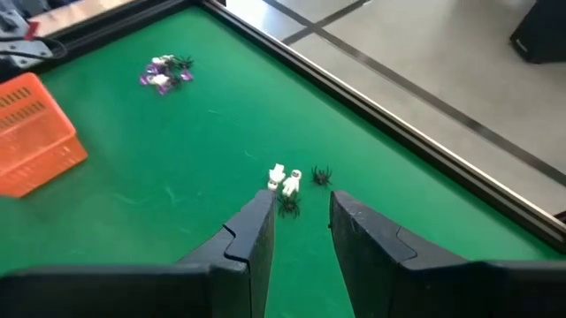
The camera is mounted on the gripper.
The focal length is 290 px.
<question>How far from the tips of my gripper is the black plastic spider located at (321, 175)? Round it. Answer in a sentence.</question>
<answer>The gap is 10 in.</answer>
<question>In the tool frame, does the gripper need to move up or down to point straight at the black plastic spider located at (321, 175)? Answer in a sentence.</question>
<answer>It's down.</answer>
